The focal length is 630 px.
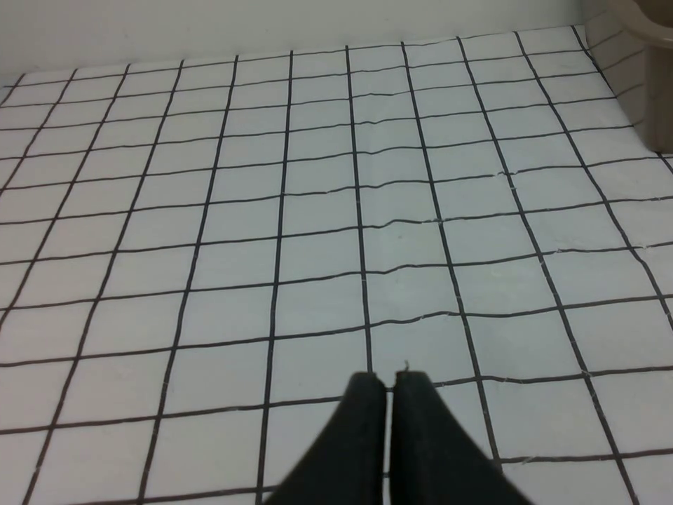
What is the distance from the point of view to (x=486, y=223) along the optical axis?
1.161ft

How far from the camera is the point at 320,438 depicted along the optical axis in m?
0.090

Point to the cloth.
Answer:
(343, 210)

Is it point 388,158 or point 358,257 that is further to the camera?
point 388,158

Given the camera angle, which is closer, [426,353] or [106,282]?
[426,353]

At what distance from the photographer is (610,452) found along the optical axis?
0.790 ft

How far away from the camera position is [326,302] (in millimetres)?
321

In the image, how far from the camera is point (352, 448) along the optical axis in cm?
8.6

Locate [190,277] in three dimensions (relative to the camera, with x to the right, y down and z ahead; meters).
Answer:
(-0.079, 0.014, 0.348)

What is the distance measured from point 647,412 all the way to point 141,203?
307mm

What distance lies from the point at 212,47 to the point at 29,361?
339 mm

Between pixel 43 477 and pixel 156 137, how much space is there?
26.6 cm

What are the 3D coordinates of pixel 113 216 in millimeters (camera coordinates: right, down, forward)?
(-136, -22, 397)

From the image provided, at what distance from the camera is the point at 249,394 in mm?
284

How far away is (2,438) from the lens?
0.280 metres

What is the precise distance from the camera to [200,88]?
515 mm

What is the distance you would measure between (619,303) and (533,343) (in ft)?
0.164

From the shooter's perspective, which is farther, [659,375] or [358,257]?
[358,257]
